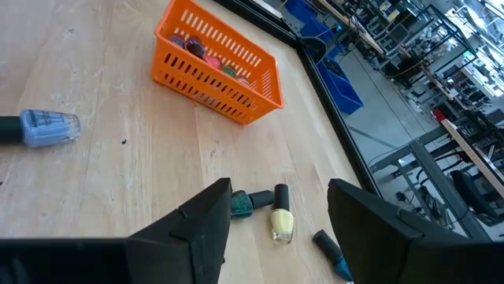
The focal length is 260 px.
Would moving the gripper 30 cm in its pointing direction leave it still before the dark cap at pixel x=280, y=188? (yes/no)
no
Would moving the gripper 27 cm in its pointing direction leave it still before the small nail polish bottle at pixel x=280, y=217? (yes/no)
no
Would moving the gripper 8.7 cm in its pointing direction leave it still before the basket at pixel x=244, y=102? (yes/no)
yes
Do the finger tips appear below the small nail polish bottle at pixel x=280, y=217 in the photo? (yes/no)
no
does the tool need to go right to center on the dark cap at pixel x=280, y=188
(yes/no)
yes
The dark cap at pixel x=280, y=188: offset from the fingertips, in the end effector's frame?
1.8 cm right; 8.7 cm down; 14.8 cm forward
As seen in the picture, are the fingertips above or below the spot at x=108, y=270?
above
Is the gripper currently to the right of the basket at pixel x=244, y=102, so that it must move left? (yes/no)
yes
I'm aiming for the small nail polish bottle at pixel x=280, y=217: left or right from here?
right
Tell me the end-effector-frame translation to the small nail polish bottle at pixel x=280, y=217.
1.6 cm right; 10.1 cm down; 11.5 cm forward
